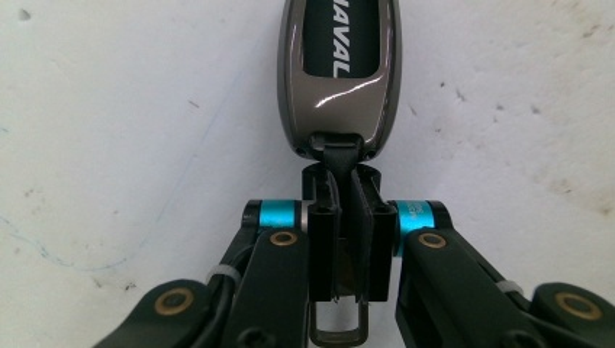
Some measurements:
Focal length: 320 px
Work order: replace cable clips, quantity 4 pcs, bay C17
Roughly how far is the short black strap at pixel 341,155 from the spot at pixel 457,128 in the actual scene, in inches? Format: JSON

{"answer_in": 2.6}

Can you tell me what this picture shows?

A robotic gripper is holding a key fob or keychain marked HAVAL above a pale, slightly marked surface.

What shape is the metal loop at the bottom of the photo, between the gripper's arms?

The loop is roughly rectangular with rounded corners.

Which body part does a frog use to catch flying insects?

A frog catches insects with its sticky tongue.

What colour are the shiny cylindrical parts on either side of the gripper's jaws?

They are bright blue.

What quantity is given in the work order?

4 pcs

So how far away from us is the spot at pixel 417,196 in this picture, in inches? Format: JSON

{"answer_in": 5.0}

